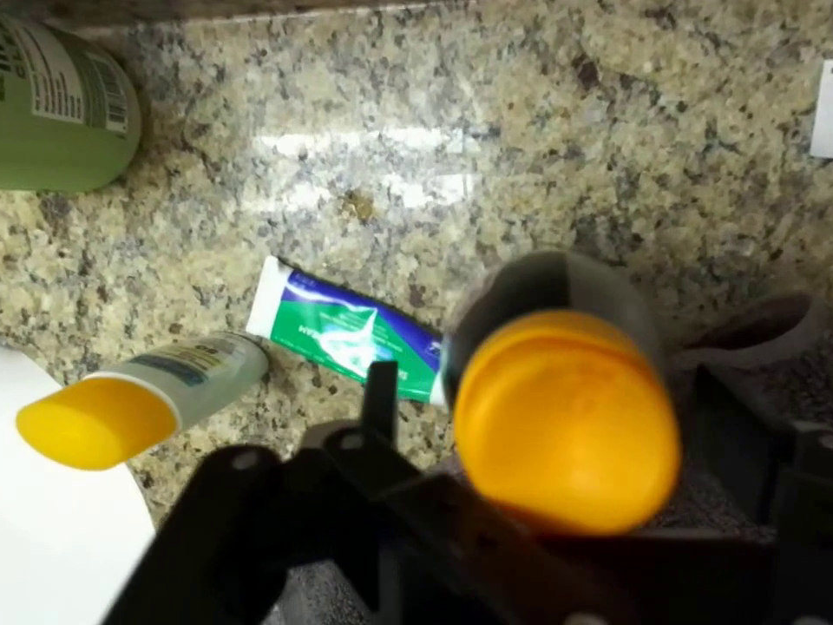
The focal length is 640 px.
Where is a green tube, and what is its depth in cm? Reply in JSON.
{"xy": [350, 329], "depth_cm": 27.3}
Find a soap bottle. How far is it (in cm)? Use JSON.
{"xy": [34, 104], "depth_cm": 21.6}
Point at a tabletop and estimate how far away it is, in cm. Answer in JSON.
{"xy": [676, 130], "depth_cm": 25.1}
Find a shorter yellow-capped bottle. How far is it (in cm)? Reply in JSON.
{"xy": [147, 398], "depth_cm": 20.7}
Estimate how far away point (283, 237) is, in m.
0.280
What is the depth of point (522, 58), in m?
0.254
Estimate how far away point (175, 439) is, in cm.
30.8
